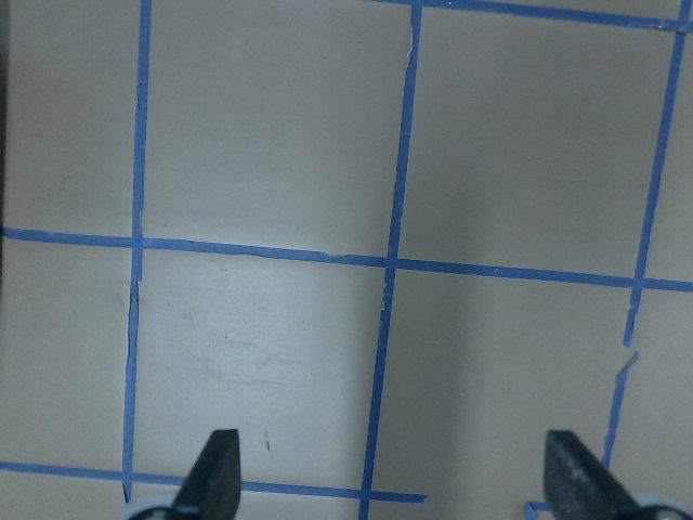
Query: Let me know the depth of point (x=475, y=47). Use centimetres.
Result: roughly 45.9 centimetres
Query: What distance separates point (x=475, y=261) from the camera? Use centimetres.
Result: roughly 48.5 centimetres
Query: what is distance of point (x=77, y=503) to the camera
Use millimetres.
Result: roughly 510 millimetres
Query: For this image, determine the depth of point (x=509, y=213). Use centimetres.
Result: roughly 48.0 centimetres
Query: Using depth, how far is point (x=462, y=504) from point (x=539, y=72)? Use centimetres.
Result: roughly 43.2 centimetres
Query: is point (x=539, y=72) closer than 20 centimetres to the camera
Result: no
